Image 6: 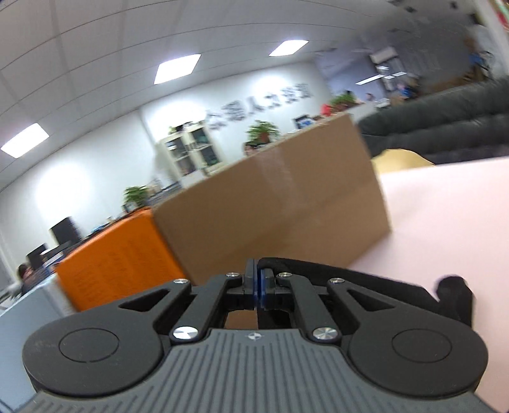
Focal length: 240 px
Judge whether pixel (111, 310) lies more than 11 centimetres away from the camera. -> no
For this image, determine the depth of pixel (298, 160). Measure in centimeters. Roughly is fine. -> approx. 42 centimetres
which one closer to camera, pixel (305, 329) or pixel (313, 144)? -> pixel (305, 329)
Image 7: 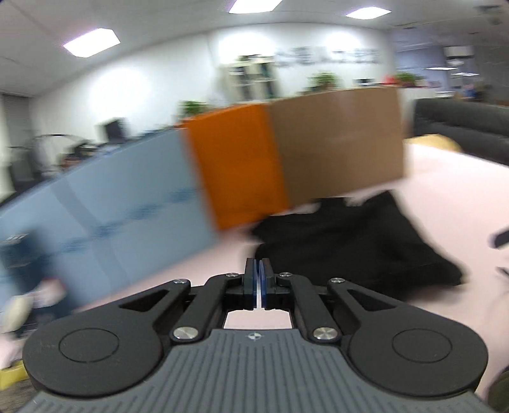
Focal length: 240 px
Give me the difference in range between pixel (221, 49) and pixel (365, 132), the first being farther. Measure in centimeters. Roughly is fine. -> approx. 251 centimetres
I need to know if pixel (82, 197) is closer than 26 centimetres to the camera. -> no
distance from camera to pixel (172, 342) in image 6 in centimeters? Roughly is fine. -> approx. 6 centimetres
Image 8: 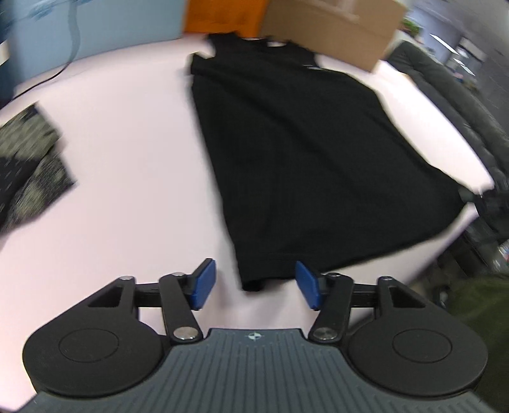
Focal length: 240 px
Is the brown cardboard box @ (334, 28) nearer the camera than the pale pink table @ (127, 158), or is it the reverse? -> the pale pink table
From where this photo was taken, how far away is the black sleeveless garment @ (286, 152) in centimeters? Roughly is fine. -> approx. 27 centimetres
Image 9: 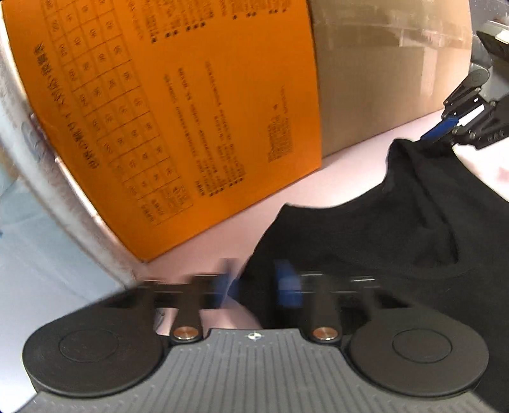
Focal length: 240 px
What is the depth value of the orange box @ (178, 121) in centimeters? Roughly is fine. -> approx. 16 centimetres
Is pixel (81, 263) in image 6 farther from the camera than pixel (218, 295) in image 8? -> yes
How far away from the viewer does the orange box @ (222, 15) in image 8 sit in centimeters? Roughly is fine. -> approx. 45 centimetres
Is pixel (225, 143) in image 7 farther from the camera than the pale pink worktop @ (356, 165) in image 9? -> yes
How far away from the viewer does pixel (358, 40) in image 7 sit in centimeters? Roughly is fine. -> approx. 345 centimetres
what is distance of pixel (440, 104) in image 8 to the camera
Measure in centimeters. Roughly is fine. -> approx. 121 centimetres
